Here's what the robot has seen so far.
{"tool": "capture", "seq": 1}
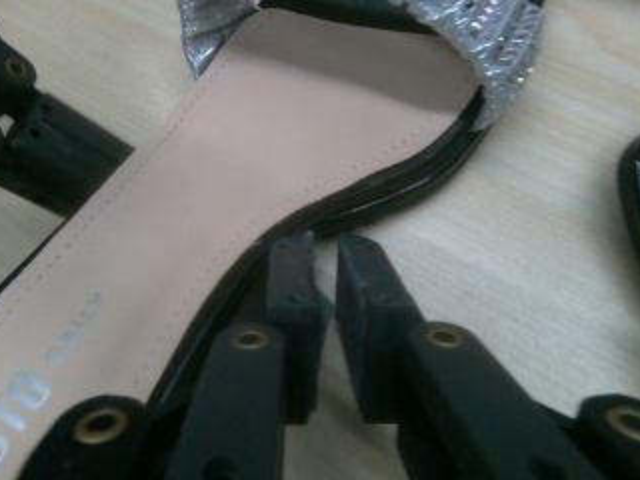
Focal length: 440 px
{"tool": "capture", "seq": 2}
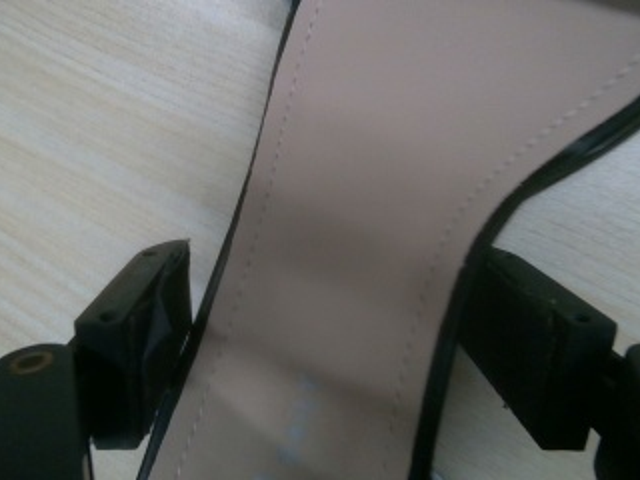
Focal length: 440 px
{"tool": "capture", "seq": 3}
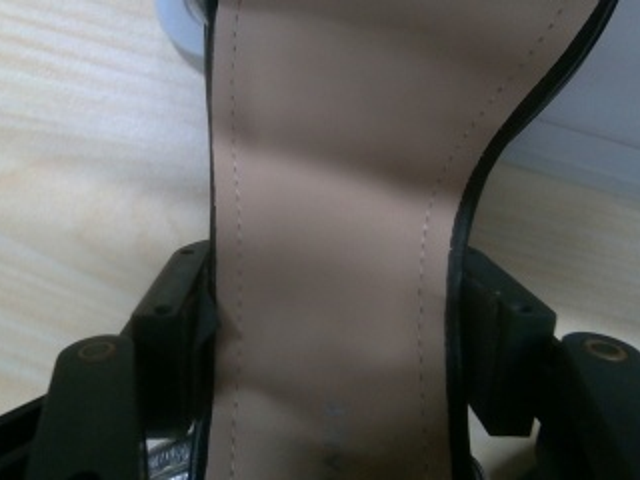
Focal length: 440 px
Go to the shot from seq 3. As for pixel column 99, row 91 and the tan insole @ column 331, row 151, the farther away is pixel column 99, row 91.
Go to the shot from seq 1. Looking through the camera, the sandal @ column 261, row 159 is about 130mm away.
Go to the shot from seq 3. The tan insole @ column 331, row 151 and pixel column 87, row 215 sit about 99mm from each other.
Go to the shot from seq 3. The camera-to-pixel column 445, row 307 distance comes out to 85mm.
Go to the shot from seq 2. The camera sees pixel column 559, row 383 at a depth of 70mm.
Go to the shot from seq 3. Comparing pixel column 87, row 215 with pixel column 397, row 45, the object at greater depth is pixel column 87, row 215.
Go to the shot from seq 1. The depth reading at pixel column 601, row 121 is 124mm.
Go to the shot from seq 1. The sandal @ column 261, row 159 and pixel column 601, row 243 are 92mm apart.
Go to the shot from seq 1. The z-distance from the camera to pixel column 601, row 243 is 114mm.
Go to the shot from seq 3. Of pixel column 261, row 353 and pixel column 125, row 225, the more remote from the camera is pixel column 125, row 225.
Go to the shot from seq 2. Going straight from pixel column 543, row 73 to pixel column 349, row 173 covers 49mm.
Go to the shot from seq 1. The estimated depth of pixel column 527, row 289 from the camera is 113mm.
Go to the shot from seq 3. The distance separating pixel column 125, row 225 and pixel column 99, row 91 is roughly 47mm.
